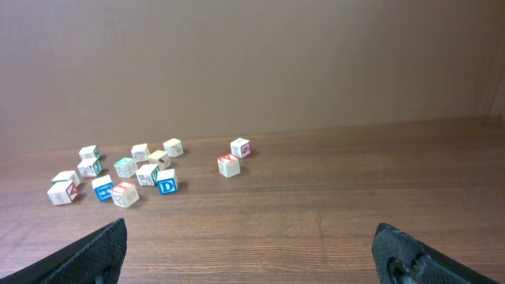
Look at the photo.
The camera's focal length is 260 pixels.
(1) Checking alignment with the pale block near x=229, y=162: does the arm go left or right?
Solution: left
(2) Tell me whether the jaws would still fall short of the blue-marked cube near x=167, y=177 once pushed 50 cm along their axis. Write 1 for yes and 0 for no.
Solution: 0
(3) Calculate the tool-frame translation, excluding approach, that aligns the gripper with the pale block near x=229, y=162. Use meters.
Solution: 0.040 m left, then 0.157 m down
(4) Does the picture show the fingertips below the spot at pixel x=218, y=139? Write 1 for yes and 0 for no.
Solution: 1
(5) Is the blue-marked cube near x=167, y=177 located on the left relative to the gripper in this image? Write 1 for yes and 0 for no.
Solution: 1
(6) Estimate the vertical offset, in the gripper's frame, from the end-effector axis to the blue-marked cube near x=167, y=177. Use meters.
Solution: 0.167 m down
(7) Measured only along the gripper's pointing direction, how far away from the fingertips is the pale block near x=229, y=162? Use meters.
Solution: 0.334 m
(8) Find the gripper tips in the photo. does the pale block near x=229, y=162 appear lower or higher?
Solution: higher
